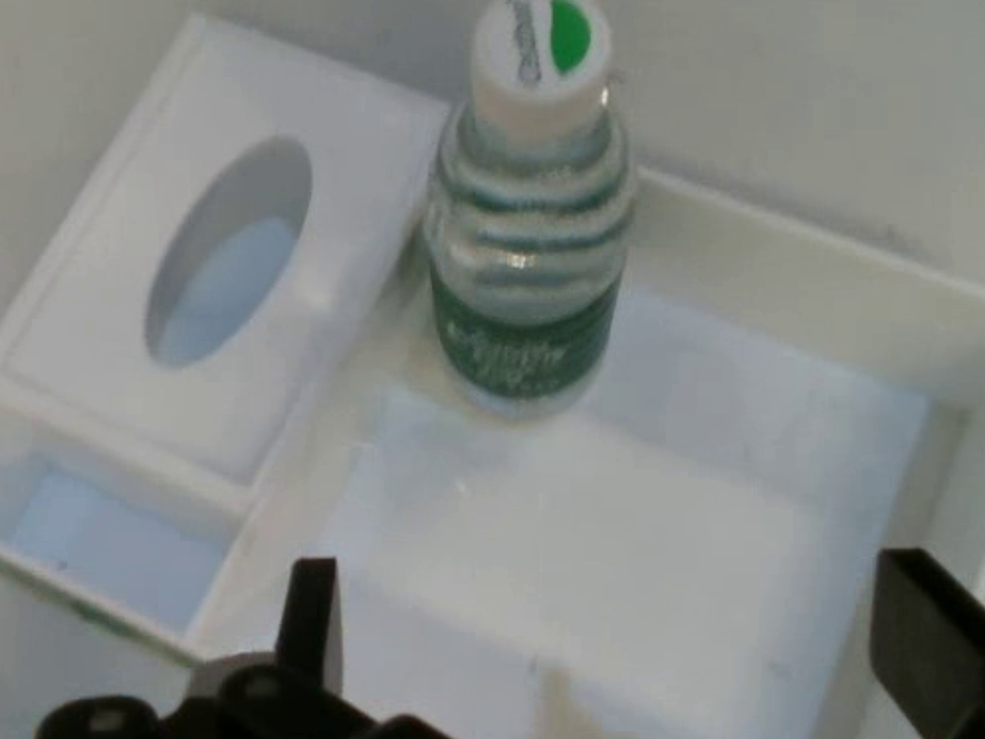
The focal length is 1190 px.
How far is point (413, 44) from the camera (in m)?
0.51
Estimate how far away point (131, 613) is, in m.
0.35
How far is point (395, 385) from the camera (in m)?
0.45
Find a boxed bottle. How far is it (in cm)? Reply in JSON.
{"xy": [528, 205], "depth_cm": 30.7}
